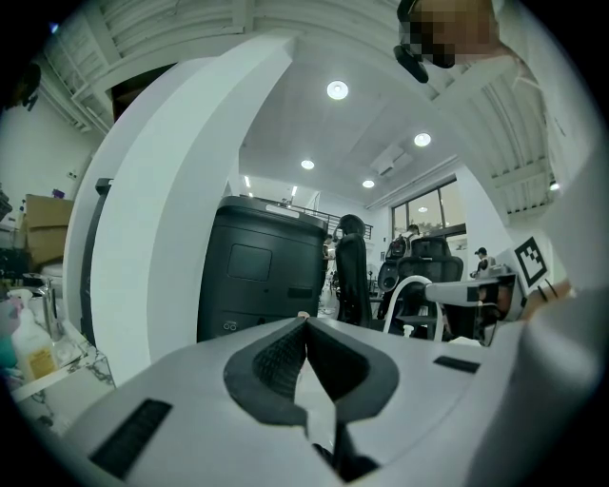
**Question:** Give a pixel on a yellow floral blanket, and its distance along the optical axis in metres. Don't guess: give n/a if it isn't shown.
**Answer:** n/a

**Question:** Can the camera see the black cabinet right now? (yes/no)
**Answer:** yes

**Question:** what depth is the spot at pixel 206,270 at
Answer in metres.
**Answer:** approximately 0.48 m

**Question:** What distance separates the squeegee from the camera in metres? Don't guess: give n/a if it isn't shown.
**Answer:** n/a

